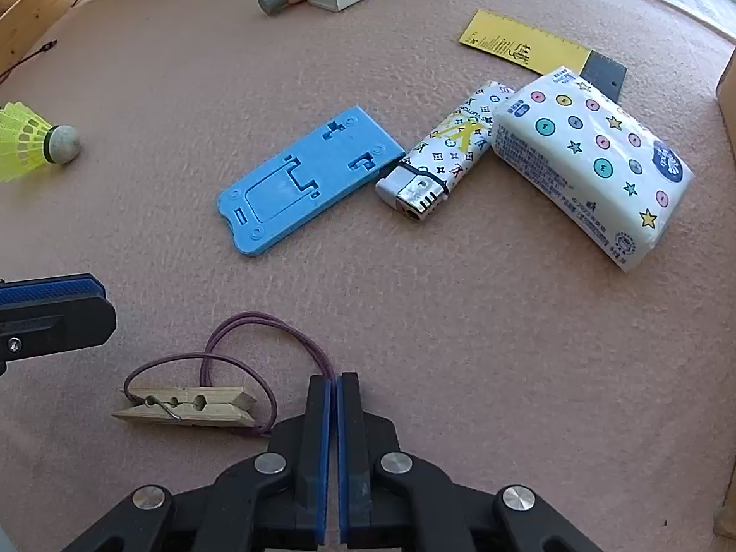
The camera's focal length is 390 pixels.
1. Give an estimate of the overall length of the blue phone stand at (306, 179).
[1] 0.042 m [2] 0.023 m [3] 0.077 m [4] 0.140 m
[3] 0.077 m
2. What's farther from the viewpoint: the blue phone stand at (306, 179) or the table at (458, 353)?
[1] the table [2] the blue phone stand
[2] the blue phone stand
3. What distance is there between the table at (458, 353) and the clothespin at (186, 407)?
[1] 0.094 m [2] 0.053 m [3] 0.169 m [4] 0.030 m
[1] 0.094 m
